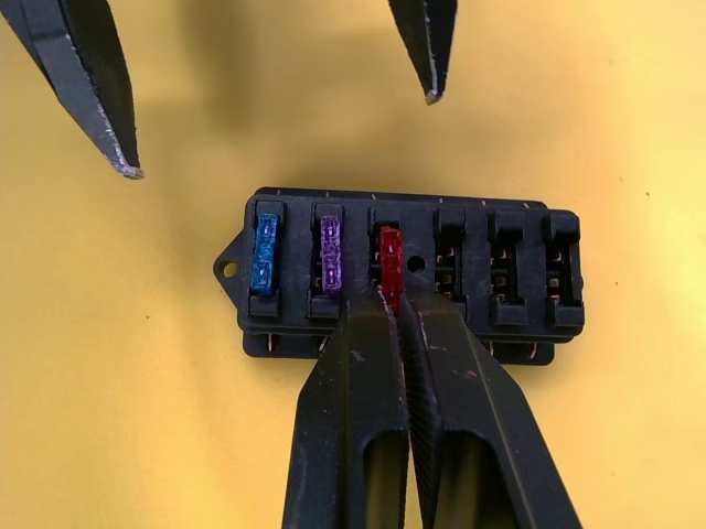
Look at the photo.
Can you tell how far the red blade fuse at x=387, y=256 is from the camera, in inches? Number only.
4.4
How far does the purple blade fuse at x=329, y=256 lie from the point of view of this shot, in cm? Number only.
11.1
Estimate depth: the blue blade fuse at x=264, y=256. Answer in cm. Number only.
10.8
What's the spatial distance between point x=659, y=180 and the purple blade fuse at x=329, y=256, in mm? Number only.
125
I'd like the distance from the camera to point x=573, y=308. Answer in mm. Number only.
113
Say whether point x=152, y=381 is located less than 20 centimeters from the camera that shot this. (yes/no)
yes
